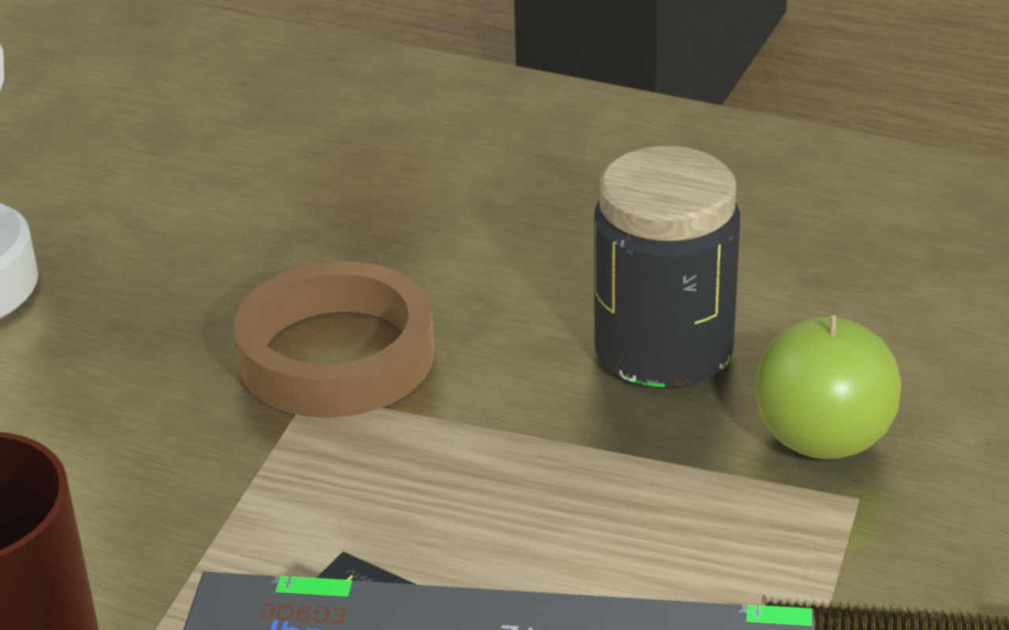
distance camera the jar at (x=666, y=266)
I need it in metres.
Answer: 0.927m.
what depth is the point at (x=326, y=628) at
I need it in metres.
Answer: 0.554m.
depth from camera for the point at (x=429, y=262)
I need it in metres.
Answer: 1.072m.
